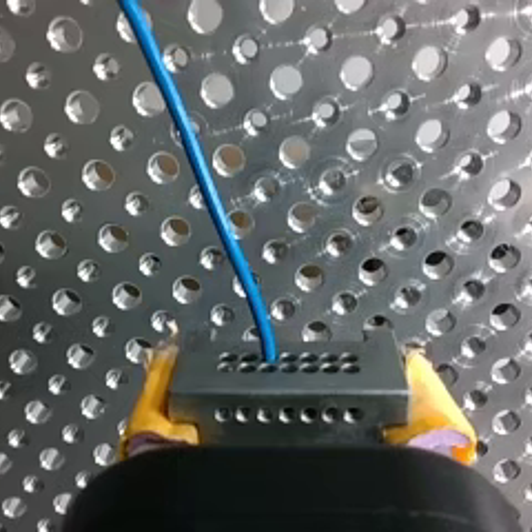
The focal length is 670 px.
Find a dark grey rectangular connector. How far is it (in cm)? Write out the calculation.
Pixel: (318, 397)
Endpoints: (171, 389), (406, 387)
Apparent span = √((406 − 171)² + (389 − 387)²) = 235 px
Physical span ≈ 4.0 cm
Depth = focal length × physical span ÷ apparent span = 670 × 4.0 ÷ 235 = 11.4 cm
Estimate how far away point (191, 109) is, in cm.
19.5
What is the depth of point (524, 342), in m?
0.218
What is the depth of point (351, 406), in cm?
11.4
